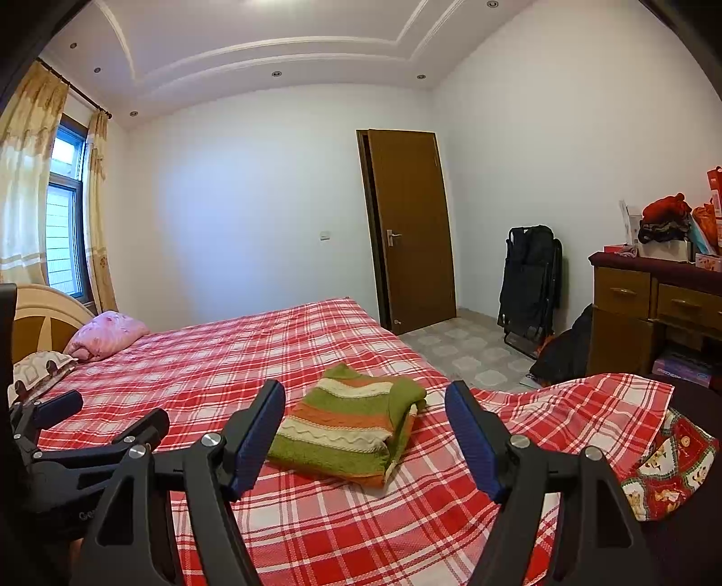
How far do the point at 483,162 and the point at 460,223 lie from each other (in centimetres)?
74.1

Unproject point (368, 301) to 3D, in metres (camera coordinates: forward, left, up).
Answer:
(2.714, -0.050, 0.086)

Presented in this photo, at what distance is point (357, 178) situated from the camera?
2.46 meters

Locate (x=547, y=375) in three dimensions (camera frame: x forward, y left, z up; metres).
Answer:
(1.309, -1.050, -0.374)

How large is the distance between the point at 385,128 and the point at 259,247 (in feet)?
5.76

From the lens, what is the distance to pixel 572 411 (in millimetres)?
334

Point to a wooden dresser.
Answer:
(654,311)

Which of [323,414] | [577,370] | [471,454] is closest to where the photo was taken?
[471,454]

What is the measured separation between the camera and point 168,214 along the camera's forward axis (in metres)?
1.97

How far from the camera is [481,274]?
253.1 cm

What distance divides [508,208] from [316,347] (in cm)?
194.6

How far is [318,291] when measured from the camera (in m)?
2.56

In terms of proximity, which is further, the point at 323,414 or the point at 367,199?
the point at 367,199

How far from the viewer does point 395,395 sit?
0.45 meters

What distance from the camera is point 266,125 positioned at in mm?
2095

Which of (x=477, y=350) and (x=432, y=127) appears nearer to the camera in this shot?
(x=477, y=350)

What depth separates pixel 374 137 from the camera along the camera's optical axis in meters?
2.31

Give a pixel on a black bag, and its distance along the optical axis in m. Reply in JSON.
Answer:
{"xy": [564, 352], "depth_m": 1.255}

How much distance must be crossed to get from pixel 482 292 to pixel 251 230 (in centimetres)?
226.8

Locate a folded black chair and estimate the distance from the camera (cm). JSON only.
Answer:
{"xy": [533, 289], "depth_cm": 166.3}

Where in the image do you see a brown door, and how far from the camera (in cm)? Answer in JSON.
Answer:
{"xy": [411, 226], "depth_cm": 259.2}
